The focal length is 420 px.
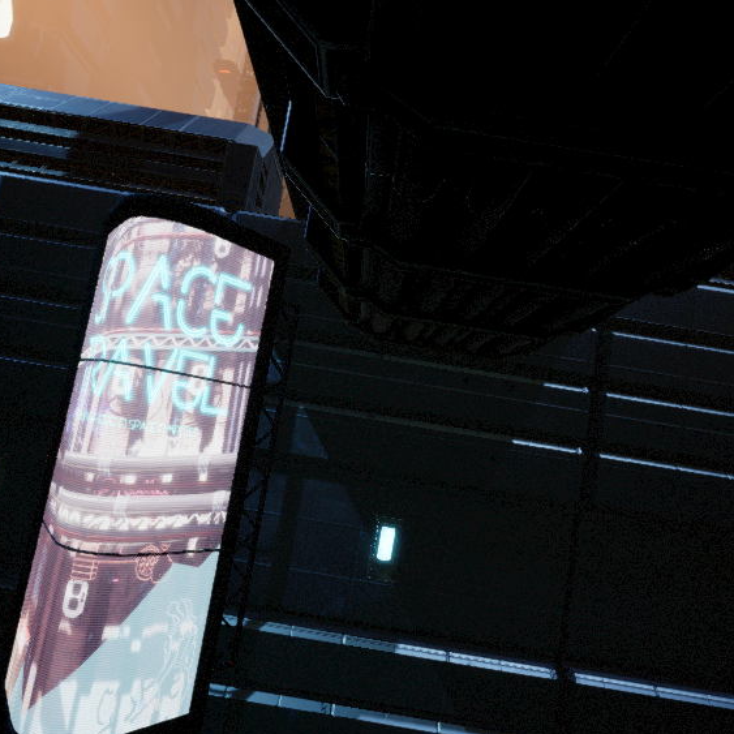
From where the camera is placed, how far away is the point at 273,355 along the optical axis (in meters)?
6.26

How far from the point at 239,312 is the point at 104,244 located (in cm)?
204

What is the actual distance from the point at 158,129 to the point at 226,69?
29.6 m

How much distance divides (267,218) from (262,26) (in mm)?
3028

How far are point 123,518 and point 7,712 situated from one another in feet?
7.78

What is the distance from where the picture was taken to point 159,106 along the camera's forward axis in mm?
30367

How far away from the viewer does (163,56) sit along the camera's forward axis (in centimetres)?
3006

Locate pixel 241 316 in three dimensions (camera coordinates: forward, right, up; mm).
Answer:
(6334, -1904, 757)

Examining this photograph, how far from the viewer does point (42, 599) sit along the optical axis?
18.6 feet

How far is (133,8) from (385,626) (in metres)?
35.3

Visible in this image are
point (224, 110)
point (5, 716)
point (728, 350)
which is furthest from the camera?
point (224, 110)

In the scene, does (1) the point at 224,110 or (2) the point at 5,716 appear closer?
(2) the point at 5,716

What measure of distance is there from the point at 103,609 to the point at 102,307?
4.46 meters

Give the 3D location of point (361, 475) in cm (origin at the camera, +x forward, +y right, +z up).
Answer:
(625, -8, -165)

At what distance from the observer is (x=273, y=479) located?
20.4ft

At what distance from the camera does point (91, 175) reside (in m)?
7.29

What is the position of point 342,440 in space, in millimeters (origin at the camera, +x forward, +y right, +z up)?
(6110, -372, -1090)

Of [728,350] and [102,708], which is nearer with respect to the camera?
[102,708]

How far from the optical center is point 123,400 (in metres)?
6.10

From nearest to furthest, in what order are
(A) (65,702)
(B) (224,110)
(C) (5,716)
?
(C) (5,716) → (A) (65,702) → (B) (224,110)

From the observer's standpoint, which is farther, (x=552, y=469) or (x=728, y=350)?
(x=728, y=350)

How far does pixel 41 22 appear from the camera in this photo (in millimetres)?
21292

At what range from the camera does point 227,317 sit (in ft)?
20.8
